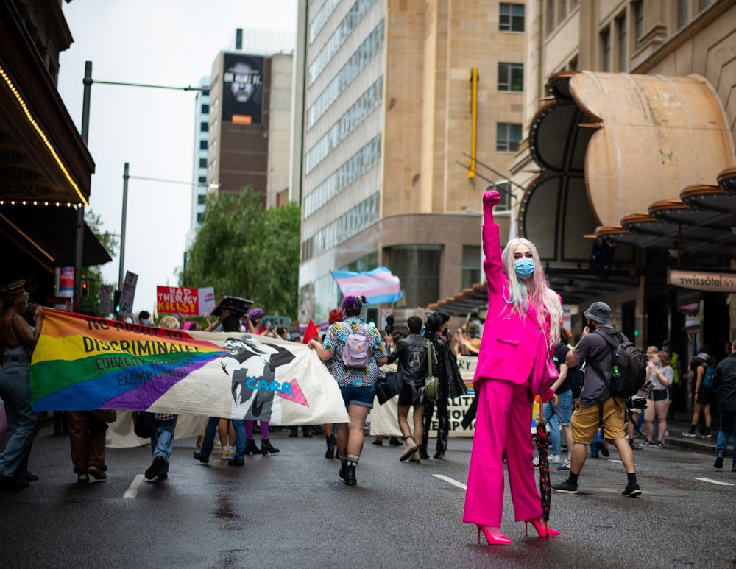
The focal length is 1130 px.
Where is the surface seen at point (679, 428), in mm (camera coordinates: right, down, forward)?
(6684, 3093, 24297)

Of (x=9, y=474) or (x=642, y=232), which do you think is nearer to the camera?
(x=9, y=474)

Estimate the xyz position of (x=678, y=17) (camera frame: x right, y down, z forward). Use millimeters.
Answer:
(8329, -7173, 30422)

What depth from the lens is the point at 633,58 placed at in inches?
1291

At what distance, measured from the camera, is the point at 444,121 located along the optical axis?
201 feet

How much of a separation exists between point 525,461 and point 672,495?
4.08 metres

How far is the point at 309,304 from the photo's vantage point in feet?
258

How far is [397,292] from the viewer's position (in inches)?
1136

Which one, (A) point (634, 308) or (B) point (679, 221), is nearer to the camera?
(B) point (679, 221)

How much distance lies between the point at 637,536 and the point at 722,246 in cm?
1843

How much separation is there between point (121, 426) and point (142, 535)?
8.73 metres

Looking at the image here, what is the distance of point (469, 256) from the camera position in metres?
59.7

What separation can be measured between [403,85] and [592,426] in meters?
54.5

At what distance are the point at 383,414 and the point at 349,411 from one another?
262 inches

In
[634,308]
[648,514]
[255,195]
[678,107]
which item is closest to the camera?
[648,514]

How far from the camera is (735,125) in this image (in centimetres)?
2602

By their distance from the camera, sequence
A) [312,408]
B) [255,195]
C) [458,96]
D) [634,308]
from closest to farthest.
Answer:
[312,408]
[634,308]
[458,96]
[255,195]

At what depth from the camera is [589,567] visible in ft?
21.7

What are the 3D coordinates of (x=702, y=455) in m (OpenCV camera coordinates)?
(5.51, 2.81, 18.67)

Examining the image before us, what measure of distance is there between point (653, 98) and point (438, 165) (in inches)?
1348

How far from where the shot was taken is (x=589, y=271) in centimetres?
3084

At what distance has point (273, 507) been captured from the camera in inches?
365

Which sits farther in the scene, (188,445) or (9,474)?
(188,445)
